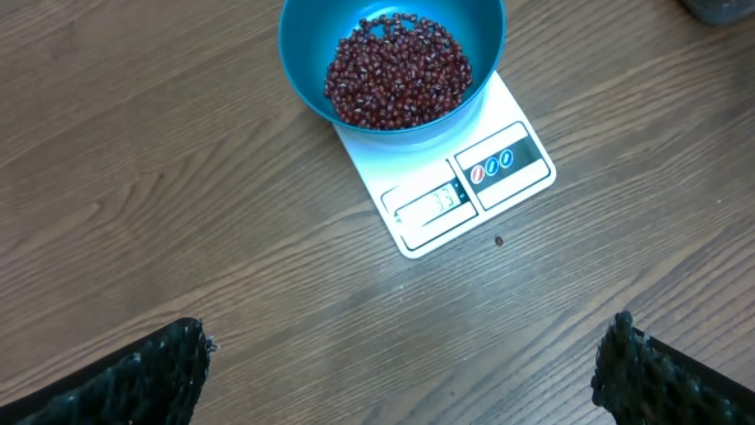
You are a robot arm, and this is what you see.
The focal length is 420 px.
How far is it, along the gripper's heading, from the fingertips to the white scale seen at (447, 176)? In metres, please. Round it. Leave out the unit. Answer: 0.26
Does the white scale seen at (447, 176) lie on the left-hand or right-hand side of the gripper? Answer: right
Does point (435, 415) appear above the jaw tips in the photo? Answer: no
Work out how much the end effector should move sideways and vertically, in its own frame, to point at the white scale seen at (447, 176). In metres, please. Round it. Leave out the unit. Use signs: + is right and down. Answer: [0.03, 0.07]
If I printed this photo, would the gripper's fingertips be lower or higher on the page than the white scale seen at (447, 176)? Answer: lower
